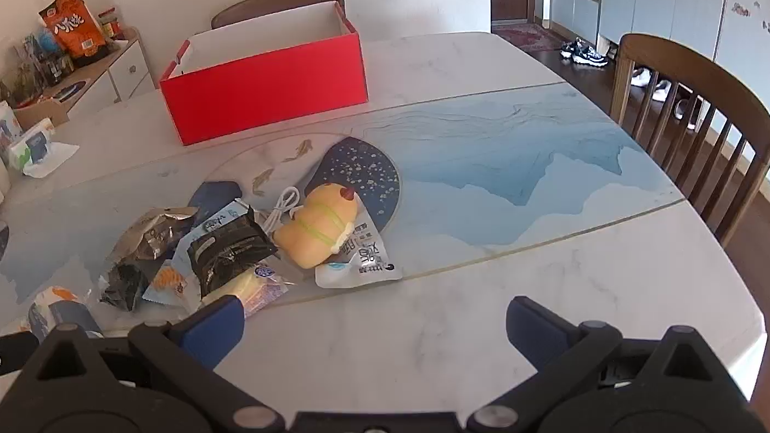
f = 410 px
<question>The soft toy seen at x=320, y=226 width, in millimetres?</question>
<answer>Around 44 millimetres</answer>
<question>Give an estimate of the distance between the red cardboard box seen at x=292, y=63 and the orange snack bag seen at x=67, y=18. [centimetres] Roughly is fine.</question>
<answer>Around 101 centimetres</answer>
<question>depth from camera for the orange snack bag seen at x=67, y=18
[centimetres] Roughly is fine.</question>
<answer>Around 89 centimetres</answer>
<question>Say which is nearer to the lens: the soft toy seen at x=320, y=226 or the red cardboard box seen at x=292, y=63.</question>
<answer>The soft toy</answer>
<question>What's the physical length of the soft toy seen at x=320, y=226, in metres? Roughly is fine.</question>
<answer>Around 0.07 metres</answer>
